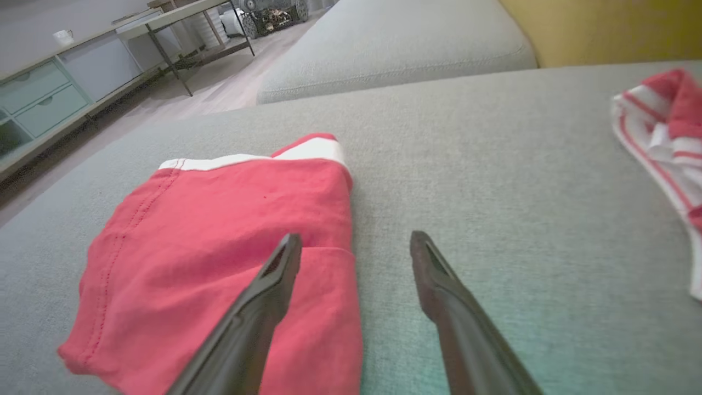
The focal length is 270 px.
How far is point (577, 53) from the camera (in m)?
0.38
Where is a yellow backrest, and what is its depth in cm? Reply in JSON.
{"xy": [583, 32], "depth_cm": 36.4}
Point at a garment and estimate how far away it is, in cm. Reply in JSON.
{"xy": [181, 248], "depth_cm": 13.6}
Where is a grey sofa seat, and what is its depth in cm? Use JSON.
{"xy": [386, 43], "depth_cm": 51.3}
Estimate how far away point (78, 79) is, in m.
1.66
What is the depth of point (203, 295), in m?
0.12
